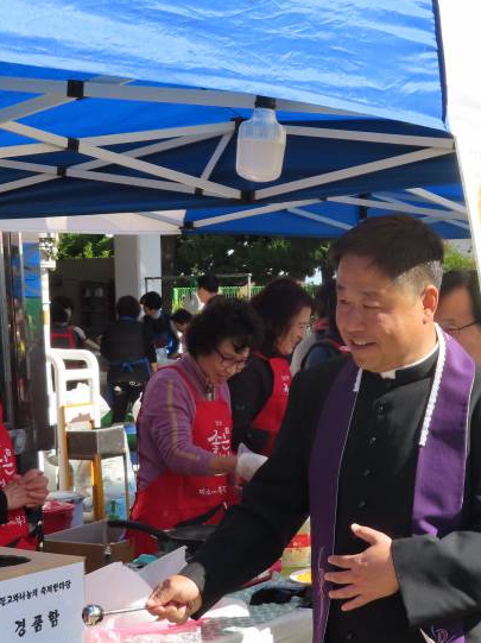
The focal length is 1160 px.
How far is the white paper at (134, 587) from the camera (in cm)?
286.9
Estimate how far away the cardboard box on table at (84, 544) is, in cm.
379.7
